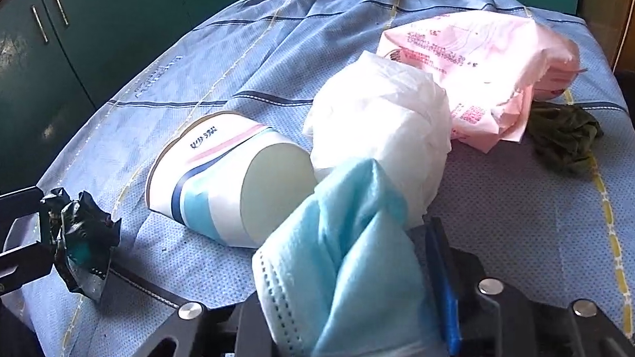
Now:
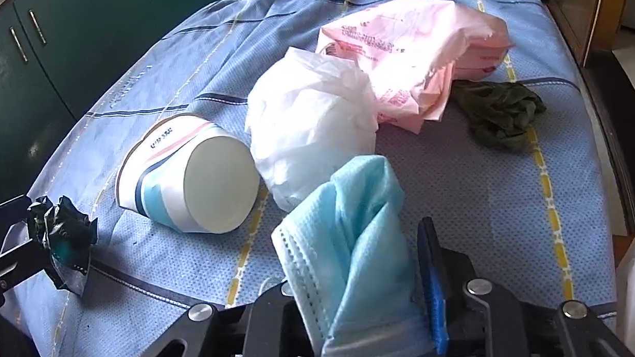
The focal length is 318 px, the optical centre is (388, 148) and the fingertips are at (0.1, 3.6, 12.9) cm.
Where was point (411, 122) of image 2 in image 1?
[484, 141]
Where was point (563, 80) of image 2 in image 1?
[616, 105]
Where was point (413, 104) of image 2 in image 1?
[490, 123]
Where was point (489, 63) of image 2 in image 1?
[559, 85]
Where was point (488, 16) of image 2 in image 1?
[564, 38]
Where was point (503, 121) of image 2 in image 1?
[570, 145]
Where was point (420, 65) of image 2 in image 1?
[496, 82]
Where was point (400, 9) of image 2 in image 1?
[475, 21]
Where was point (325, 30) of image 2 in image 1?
[388, 35]
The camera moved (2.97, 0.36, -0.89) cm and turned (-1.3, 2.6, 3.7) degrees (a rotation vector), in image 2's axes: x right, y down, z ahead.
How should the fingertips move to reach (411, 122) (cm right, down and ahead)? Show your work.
Same point in image 1: (484, 141)
Lens distortion: small
With the camera's turn undone = (484, 141) rotated by (1.3, -2.6, -3.7) degrees = (468, 128)
Disparity in x = 468 − 411 = 57 px
Pixels from centre = 468 − 388 = 80 px
Depth = (focal length × move right − pixels from centre × move ahead) ÷ disparity = (318 × 2.97 − 80 × (-0.89)) ÷ 57 = (944.46 − (-71.2)) ÷ 57 = 1015.66 ÷ 57 = 17.8 cm
Right of the camera = (x − centre x) × depth ÷ focal length = (411 − 388) × 17.8 ÷ 318 = 1.3 cm
Down from the camera = (y − centre y) × depth ÷ focal length = (122 − 148) × 17.8 ÷ 318 = -1.5 cm
Offset = (right, down, depth) − fingertips = (1.3, -1.5, 17.8) − (0.1, 3.6, 12.9) = (1.2, -5.1, 4.9) cm
Between the fingers? no
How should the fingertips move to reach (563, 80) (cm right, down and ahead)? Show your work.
Same point in image 1: (616, 105)
Lens distortion: too large to triangulate
Depth ≈ 21.0 cm
Right of the camera ≈ 13.2 cm
Down from the camera ≈ -5.1 cm
Offset = (right, down, depth) − fingertips = (13.2, -5.1, 21.0) − (0.1, 3.6, 12.9) = (13.1, -8.7, 8.1) cm
Between the fingers? no
